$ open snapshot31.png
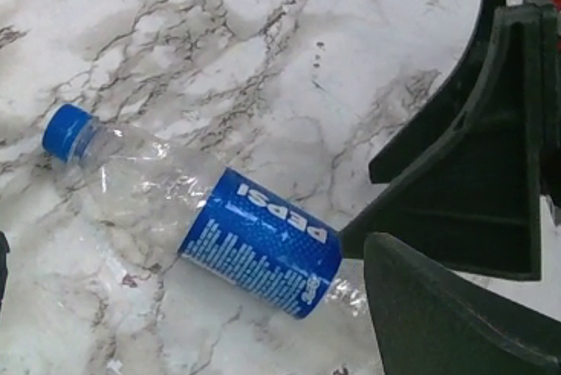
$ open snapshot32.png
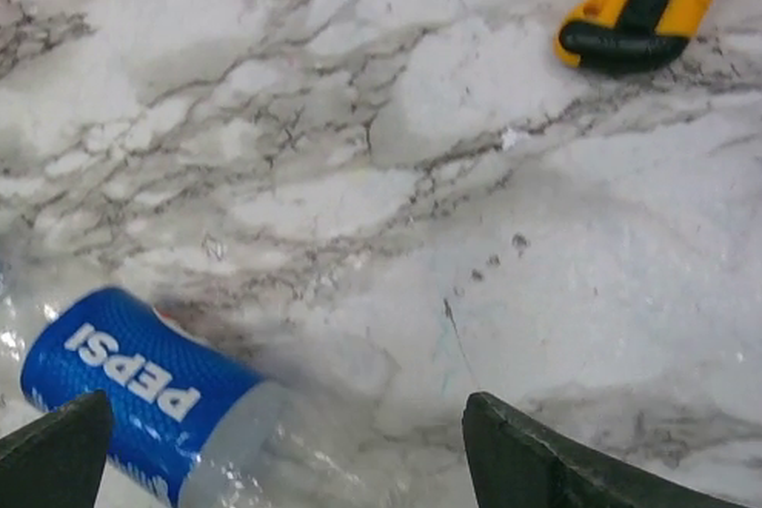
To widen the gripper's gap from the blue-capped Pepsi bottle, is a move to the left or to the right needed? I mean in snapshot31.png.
Right
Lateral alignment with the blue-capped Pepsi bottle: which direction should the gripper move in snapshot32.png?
Left
